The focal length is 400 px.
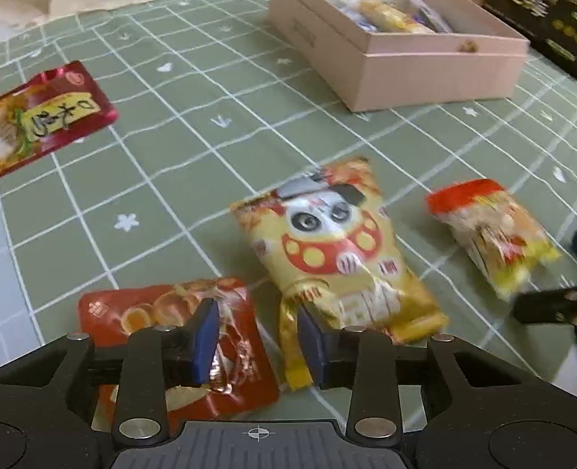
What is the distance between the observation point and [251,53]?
35.4 cm

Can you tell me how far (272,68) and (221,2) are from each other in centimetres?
19.2

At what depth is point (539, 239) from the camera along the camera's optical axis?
0.21m

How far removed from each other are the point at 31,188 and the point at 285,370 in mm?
202

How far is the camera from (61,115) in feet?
0.85

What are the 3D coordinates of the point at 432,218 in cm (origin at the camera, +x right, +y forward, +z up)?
(9.0, 24.0, 1.0)

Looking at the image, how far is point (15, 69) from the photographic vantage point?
0.33 meters

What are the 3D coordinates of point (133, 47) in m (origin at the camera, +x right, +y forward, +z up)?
(-0.156, 0.354, 0.190)

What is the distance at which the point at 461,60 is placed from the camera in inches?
11.57

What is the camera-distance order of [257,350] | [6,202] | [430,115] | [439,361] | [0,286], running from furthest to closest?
[430,115] > [6,202] > [0,286] > [257,350] > [439,361]

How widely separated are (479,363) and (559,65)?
58.1cm

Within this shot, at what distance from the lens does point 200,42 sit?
14.41 inches

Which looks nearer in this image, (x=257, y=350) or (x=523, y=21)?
(x=257, y=350)

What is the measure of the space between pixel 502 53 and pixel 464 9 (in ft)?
0.34

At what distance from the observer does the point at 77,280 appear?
0.628 feet

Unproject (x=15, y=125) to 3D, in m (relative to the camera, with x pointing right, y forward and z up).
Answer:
(-0.210, 0.248, 0.083)

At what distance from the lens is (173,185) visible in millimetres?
239

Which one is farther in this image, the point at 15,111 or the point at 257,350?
the point at 15,111

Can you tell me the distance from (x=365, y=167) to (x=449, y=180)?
0.08 metres

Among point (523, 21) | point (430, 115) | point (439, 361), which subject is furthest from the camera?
point (523, 21)

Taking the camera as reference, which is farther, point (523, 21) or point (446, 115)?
point (523, 21)

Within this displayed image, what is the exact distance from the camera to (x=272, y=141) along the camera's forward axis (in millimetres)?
272

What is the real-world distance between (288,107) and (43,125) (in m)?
0.19
